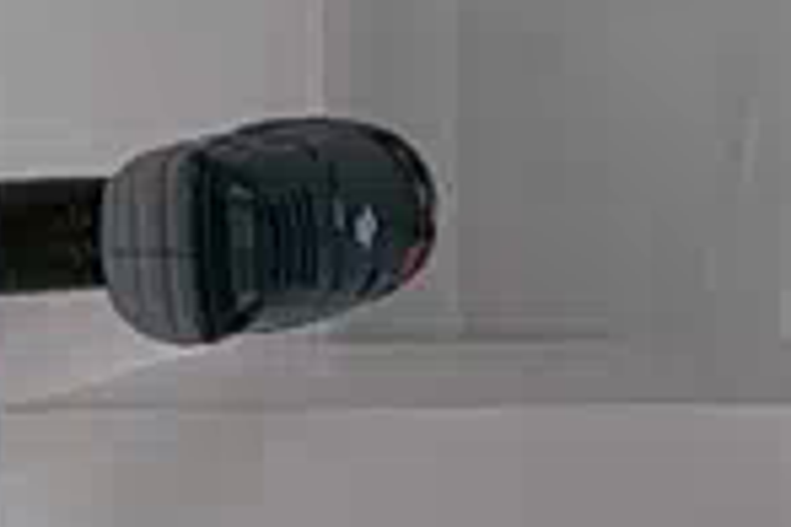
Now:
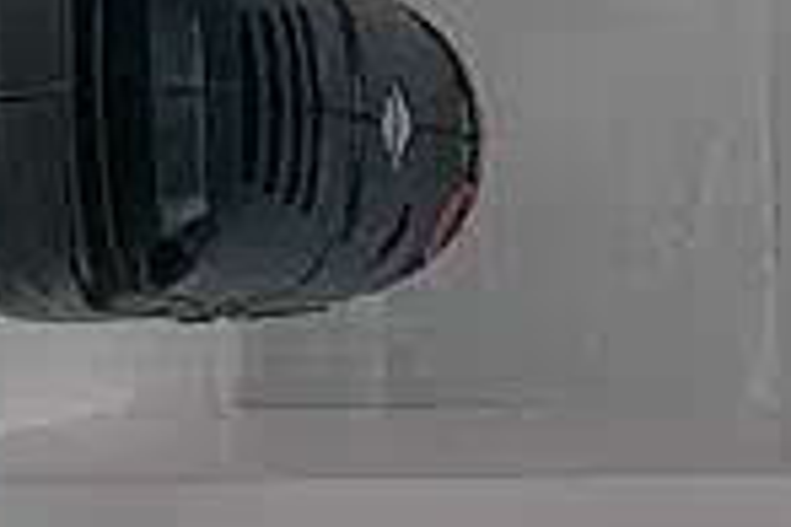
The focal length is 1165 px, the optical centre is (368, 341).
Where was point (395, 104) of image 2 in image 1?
[365, 217]
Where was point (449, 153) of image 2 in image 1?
[405, 229]
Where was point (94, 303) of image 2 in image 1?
[207, 339]
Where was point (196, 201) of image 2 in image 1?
[252, 292]
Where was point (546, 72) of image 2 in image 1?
[600, 37]
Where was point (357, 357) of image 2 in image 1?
[434, 293]
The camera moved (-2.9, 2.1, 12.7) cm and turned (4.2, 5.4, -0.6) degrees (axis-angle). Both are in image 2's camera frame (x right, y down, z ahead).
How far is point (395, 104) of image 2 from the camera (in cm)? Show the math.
Same point in image 1: (365, 217)
Lens distortion: small
Without the rotation = (365, 217) rotated by (-4.2, -5.4, 0.6) degrees = (256, 302)
Parallax in y = 302 − 104 = 198 px
Pixels from centre = 302 − 341 = -39 px
Depth = (focal length × move down − pixels from centre × move ahead) ÷ parallax = (1165 × 2.1 − (-39) × 12.7) ÷ 198 = (2446.5 − (-495.3)) ÷ 198 = 2941.8 ÷ 198 = 14.9 cm
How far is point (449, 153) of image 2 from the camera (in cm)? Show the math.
Same point in image 1: (405, 229)
Lens distortion: small
Without the rotation = (405, 229) rotated by (-4.2, -5.4, 0.6) degrees = (296, 315)
Parallax in y = 315 − 153 = 162 px
Pixels from centre = 315 − 341 = -26 px
Depth = (focal length × move down − pixels from centre × move ahead) ÷ parallax = (1165 × 2.1 − (-26) × 12.7) ÷ 162 = (2446.5 − (-330.2)) ÷ 162 = 2776.7 ÷ 162 = 17.1 cm
